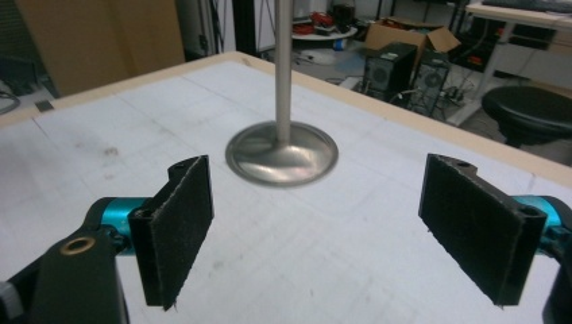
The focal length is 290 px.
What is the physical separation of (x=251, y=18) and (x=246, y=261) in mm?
1400

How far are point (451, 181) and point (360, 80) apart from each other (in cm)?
232.7

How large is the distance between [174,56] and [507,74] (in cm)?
210.8

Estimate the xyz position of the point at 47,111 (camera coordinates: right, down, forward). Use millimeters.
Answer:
(-404, -85, 494)

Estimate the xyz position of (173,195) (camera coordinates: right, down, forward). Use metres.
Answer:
(-0.030, 0.009, 0.077)

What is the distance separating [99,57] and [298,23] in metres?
1.94

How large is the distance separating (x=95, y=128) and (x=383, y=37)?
263.5 centimetres

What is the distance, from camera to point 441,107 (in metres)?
1.83

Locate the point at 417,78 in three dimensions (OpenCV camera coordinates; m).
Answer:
(0.757, -0.475, 1.679)

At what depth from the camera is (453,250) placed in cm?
8.6

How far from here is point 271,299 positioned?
22.9cm

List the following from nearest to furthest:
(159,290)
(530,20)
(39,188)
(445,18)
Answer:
(159,290) < (39,188) < (530,20) < (445,18)

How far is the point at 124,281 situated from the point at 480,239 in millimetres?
257

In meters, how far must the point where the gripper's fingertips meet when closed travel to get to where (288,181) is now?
0.22

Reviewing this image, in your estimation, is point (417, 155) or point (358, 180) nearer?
point (358, 180)

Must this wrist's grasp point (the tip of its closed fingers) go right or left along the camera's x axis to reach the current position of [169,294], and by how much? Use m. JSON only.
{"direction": "left", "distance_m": 0.037}

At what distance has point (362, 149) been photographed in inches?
15.57

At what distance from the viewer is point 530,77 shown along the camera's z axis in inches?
63.81

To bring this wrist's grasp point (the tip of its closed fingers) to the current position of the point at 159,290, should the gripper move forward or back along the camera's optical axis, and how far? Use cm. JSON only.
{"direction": "back", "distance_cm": 4.4}

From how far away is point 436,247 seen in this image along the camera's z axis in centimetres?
26.9

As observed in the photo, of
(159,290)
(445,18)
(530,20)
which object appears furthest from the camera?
(445,18)

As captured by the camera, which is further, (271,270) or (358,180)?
(358,180)

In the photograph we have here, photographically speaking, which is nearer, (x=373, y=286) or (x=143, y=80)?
(x=373, y=286)

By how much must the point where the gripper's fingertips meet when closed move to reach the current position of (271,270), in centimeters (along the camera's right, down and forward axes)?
(-2.1, 8.6, 13.6)

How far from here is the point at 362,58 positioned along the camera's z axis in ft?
9.11

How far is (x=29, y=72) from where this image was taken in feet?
0.96

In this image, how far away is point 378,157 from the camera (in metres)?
0.38
